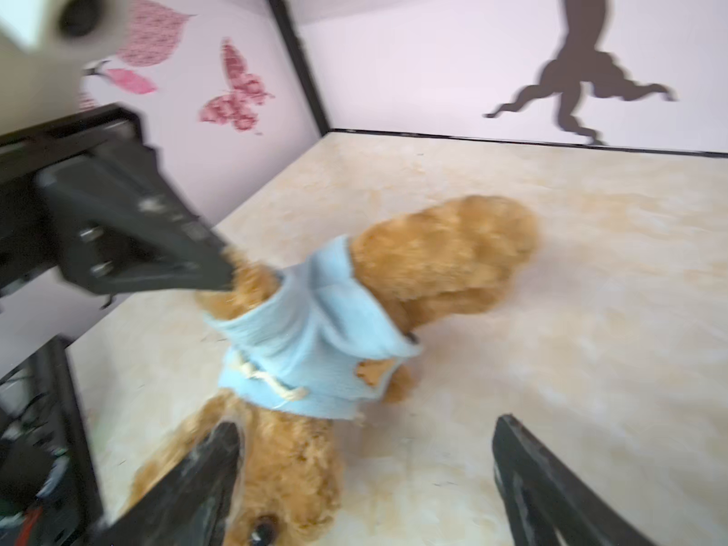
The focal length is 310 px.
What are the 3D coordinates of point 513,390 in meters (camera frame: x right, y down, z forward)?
(0.134, 0.098, 0.279)

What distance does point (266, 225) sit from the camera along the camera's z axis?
1.967ft

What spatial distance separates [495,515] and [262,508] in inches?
6.58

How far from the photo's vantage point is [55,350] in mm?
550

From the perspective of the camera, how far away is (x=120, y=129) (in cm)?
16.3

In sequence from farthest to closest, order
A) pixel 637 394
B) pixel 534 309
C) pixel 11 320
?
pixel 11 320 → pixel 534 309 → pixel 637 394

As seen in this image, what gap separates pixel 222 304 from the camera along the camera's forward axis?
15.7 centimetres

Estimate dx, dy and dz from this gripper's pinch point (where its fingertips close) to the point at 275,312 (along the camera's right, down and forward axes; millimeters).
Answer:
(-45, -27, 65)

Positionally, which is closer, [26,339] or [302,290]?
[302,290]

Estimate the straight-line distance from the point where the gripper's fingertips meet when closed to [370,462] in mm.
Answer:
214

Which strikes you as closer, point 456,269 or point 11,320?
point 456,269

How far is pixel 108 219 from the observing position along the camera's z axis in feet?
0.430

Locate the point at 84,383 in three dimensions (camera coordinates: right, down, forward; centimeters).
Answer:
(-42.0, 15.5, 46.9)

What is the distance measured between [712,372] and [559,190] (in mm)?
247

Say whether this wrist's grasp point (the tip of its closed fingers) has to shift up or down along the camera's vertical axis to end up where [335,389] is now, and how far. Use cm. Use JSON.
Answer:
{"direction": "down", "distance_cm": 2.3}

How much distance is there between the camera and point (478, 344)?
31.6cm

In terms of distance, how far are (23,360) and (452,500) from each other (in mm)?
753

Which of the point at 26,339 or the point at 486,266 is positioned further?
the point at 26,339

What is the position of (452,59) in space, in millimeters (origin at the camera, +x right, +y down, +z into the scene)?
(160, -362, 538)

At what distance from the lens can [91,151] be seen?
0.459 ft

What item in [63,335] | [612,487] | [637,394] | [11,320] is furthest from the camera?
[63,335]

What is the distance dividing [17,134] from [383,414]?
11.92 inches

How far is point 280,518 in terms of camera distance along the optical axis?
0.181 meters

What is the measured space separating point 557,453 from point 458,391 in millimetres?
84

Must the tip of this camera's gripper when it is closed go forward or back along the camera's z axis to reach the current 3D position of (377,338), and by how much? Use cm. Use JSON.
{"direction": "forward", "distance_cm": 9.8}

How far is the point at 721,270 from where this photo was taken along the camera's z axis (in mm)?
286

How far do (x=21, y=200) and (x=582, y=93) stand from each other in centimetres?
61.8
